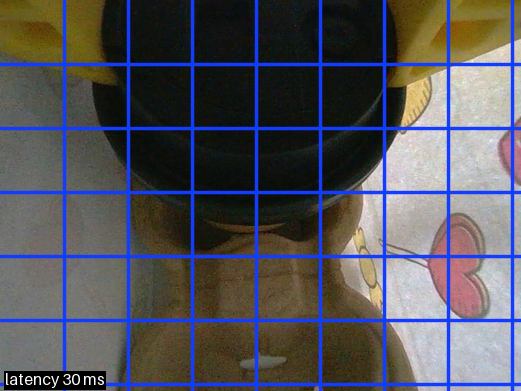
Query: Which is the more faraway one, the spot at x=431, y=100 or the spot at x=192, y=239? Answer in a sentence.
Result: The spot at x=192, y=239 is the more distant one.
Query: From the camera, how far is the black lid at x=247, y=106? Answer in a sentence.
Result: I'd estimate 0.071 meters.
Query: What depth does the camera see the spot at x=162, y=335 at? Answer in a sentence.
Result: It's about 0.127 meters away.
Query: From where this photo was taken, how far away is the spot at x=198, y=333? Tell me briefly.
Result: Around 0.133 meters.
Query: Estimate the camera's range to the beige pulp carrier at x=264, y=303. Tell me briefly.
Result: About 0.129 meters.
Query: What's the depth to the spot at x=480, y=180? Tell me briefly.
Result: Maybe 0.091 meters.
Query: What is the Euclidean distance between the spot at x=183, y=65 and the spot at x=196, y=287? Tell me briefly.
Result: Roughly 0.091 meters in a straight line.
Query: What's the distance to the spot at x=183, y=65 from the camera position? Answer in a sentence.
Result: The camera is 0.073 meters from the spot at x=183, y=65.
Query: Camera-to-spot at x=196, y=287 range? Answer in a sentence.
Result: The spot at x=196, y=287 sits about 0.135 meters away.
